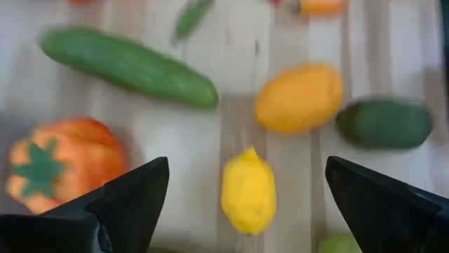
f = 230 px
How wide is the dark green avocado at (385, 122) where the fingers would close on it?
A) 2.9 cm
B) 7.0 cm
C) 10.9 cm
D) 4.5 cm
D)

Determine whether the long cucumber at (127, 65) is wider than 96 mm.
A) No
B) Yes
A)

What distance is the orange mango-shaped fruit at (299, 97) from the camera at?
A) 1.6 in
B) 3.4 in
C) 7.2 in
C)

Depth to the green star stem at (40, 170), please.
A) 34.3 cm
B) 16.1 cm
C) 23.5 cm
B)

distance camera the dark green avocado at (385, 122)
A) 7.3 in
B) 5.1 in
A)

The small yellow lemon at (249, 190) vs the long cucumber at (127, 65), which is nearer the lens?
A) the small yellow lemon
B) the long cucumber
A)

